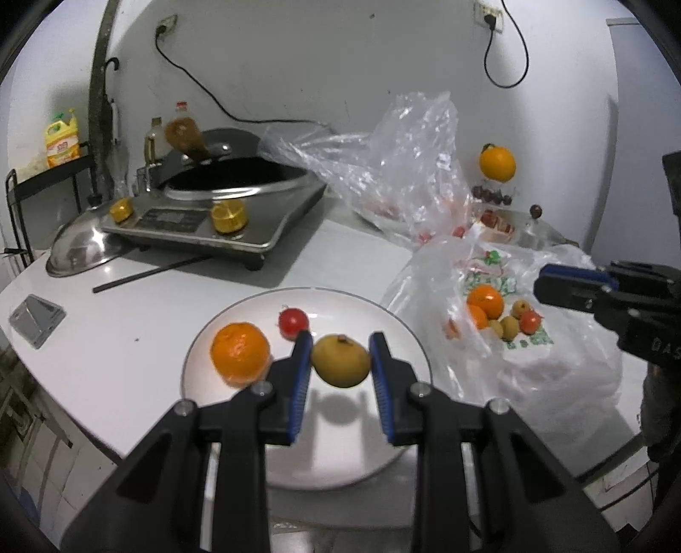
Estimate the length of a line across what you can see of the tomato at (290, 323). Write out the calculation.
Physical span ≈ 2.6 cm
Edge pixels: (280, 332), (304, 313)
Span in the image = √((304 − 280)² + (332 − 313)²) = 31 px
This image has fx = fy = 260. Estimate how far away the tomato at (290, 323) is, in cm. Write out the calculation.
Depth = focal length × physical span ÷ span in the image = 260 × 2.6 ÷ 31 = 21.8 cm
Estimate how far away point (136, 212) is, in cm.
29.9
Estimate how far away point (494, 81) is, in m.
0.47
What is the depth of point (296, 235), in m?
0.42
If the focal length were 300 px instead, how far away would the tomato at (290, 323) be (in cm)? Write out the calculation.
Depth = focal length × physical span ÷ span in the image = 300 × 2.6 ÷ 31 = 25.2 cm
